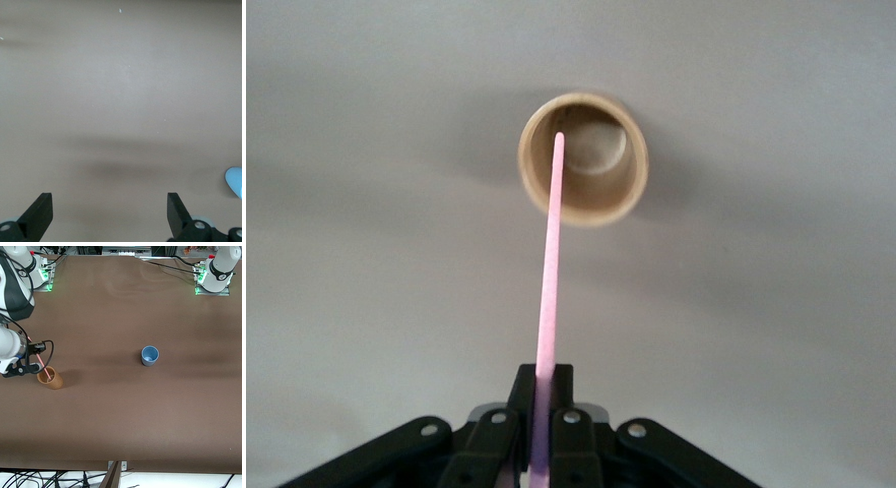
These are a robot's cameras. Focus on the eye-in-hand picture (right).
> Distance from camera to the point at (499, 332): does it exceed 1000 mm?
no
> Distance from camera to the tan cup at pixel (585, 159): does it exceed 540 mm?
no
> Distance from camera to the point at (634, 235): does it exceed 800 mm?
no
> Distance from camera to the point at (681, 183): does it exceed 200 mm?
yes
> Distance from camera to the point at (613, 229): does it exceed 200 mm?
yes
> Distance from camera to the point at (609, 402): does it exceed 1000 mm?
no
